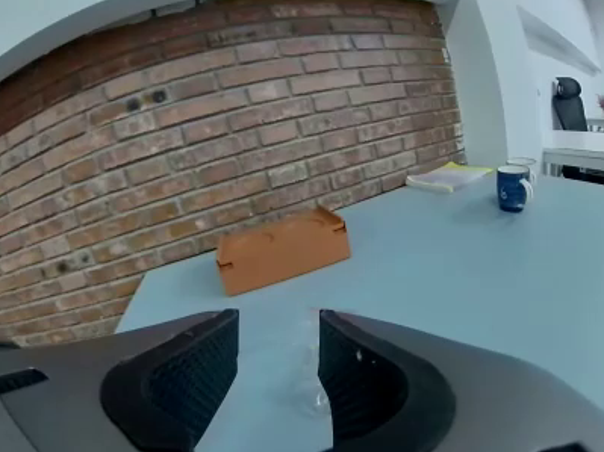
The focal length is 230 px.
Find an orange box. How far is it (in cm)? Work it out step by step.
Position in the image: (270, 253)
Edge pixels: (218, 268), (345, 230)
Size in the image = √((345 - 218)² + (268 - 230)²) = 133 px
Physical size ≈ 23.7 cm
Distance = focal length · physical size / size in the image = 230 · 23.7 / 133 = 41.0 cm
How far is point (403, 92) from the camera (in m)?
0.671
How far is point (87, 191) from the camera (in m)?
0.524
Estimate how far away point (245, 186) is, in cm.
61.8
